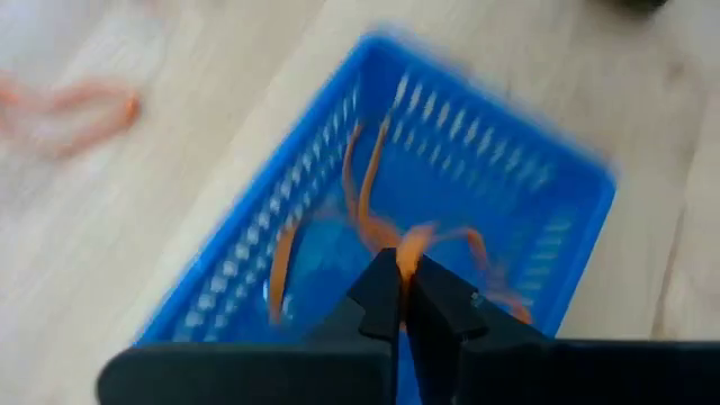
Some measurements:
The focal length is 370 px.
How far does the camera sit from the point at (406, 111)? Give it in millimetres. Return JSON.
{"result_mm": 166}
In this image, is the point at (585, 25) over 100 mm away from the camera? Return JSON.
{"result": true}
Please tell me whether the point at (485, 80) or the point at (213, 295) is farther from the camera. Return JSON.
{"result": "point at (485, 80)"}
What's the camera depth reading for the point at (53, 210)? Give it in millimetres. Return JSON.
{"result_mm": 167}
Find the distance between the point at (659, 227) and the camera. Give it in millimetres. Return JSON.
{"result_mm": 202}
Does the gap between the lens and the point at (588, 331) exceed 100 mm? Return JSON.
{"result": true}
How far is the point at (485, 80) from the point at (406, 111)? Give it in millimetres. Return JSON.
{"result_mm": 74}
